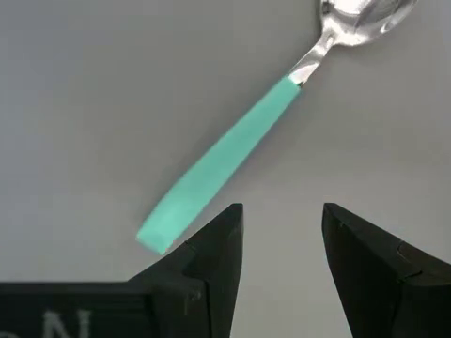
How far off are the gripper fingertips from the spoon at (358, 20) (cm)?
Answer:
10.7
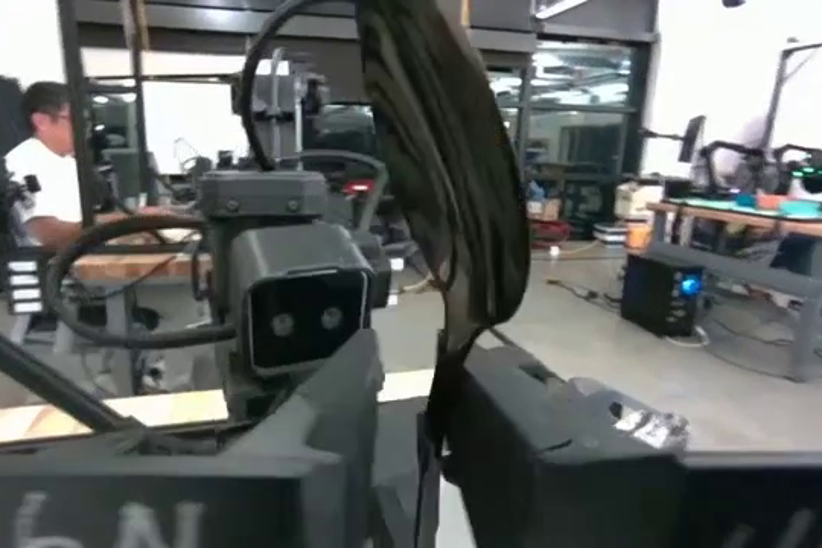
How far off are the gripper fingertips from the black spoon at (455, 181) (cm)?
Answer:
4.9
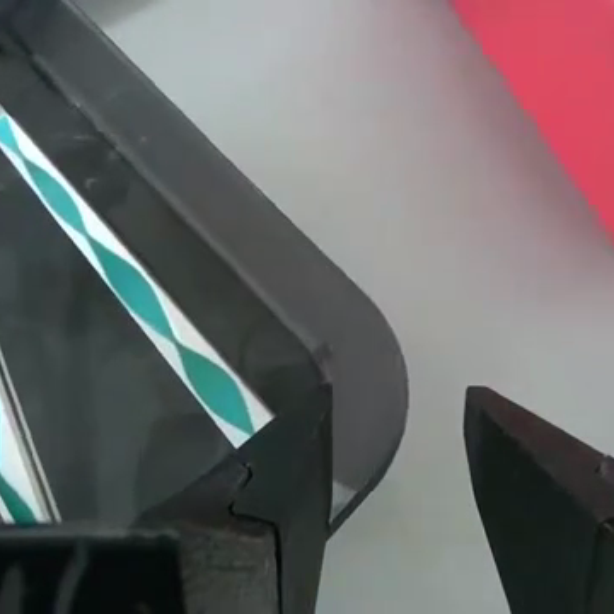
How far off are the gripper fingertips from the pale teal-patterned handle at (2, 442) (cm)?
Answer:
10.2
